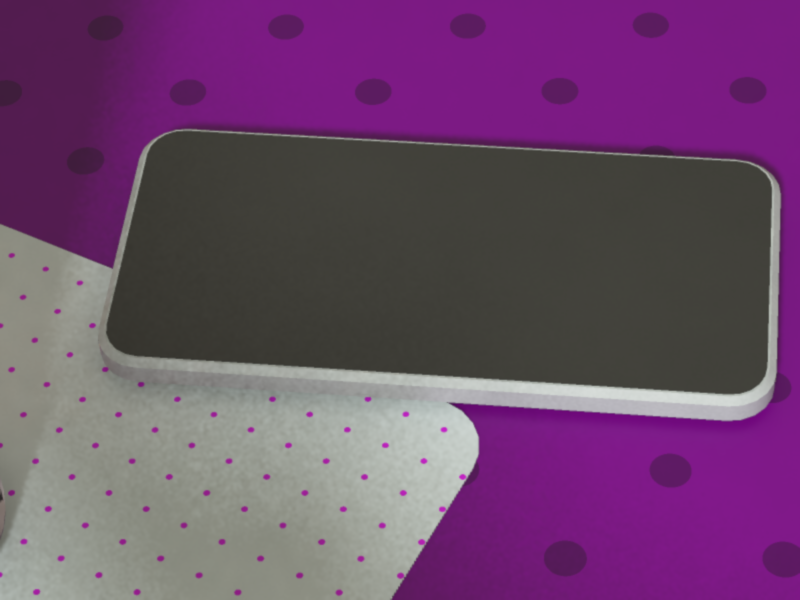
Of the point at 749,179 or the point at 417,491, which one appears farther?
the point at 749,179

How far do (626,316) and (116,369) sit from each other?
0.112 metres

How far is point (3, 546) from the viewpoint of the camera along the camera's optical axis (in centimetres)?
53.6

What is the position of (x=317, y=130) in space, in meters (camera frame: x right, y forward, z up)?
(-0.020, 0.610, 0.040)

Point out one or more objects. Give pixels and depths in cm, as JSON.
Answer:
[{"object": "phone", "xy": [449, 274], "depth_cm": 56.8}]

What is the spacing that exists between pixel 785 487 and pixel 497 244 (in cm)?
8.6

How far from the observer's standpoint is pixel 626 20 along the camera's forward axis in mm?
630

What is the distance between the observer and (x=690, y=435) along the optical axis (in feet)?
1.798

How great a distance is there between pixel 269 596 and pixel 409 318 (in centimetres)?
7.3

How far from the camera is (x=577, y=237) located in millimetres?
573

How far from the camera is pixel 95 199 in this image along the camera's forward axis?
0.598 meters

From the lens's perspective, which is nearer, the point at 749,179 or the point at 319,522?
the point at 319,522

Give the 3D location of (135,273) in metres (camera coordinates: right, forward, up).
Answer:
(-0.059, 0.572, 0.006)

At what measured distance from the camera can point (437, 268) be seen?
569 mm

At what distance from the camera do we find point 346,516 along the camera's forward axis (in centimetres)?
53.7

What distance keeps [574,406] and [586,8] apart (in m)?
0.127

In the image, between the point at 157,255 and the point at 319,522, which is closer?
the point at 319,522

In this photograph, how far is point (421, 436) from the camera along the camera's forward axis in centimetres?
55.0
